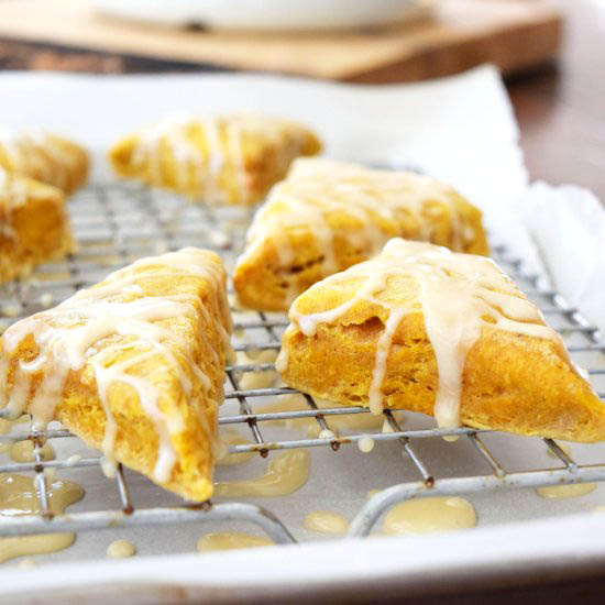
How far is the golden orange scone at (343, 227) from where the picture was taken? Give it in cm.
Roughly 49.0 centimeters
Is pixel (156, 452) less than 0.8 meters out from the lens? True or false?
True
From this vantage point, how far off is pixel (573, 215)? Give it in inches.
Roughly 20.9 inches
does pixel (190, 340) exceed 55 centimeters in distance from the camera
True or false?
False
